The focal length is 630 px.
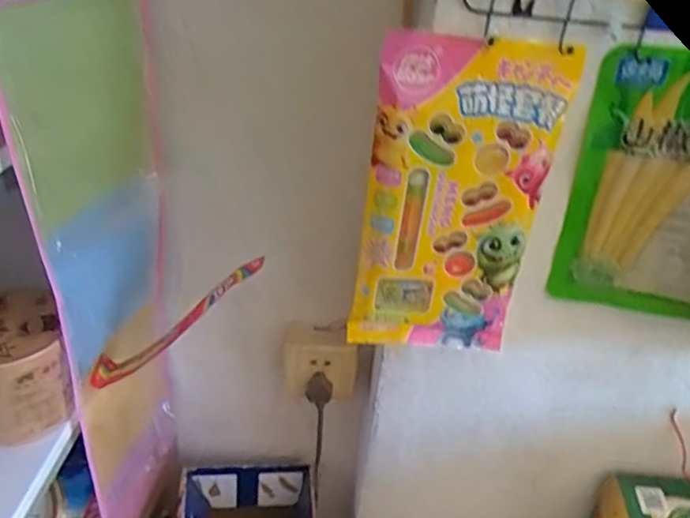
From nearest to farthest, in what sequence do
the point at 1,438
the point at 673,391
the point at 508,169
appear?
the point at 508,169
the point at 1,438
the point at 673,391

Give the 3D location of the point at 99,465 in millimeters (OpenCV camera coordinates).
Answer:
(-272, 229, 693)

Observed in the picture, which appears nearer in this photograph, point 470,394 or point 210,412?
point 470,394

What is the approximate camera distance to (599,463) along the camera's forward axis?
731 mm

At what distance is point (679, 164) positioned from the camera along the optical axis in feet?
1.634

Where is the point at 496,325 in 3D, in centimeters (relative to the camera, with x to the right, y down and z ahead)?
(14.5, 6.4, 59.9)

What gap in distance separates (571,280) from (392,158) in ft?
0.708

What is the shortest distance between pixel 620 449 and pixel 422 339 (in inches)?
11.52

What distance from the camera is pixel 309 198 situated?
772mm

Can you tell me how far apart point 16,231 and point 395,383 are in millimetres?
400

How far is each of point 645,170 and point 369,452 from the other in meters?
0.454

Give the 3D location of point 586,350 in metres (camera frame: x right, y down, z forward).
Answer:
(0.253, 0.095, 0.654)

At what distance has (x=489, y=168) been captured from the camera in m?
0.503

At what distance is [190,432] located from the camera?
884 mm

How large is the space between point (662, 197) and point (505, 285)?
14.8 centimetres

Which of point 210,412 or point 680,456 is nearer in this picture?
point 680,456

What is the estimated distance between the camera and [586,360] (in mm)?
660

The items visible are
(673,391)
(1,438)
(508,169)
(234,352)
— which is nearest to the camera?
(508,169)

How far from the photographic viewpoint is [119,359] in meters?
0.688

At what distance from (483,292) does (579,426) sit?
246mm

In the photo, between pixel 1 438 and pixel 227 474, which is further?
pixel 227 474

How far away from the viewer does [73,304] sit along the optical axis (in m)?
0.576

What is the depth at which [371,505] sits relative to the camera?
2.711 ft
